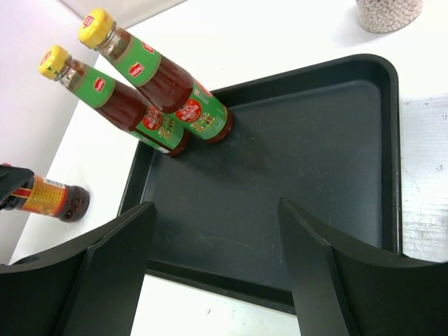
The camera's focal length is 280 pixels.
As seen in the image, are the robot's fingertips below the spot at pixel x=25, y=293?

Nope.

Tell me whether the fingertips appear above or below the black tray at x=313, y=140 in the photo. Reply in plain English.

The fingertips appear below the black tray at x=313, y=140 in the photo.

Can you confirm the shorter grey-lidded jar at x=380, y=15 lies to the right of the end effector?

Yep

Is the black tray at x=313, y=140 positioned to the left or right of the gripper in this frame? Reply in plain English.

Hmm, right.

